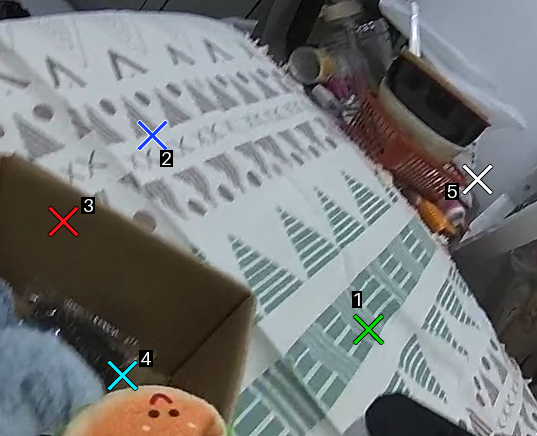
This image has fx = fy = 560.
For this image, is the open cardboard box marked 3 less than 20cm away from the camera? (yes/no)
no

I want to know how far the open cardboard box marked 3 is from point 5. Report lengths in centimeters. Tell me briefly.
Between the open cardboard box marked 3 and point 5, the distance is 102.4cm.

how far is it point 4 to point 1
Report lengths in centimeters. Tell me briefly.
The vector from point 4 to point 1 has a length of 27.0cm.

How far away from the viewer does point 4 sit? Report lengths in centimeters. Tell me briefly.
The camera is separated from point 4 by 30.1cm.

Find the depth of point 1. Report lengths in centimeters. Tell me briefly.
Point 1 has a depth from the camera of 50.5cm.

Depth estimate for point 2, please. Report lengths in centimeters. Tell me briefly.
The distance between the lens and point 2 is 49.5cm.

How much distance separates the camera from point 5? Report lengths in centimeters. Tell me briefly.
In this image, the depth of point 5 is roughly 113.4cm.

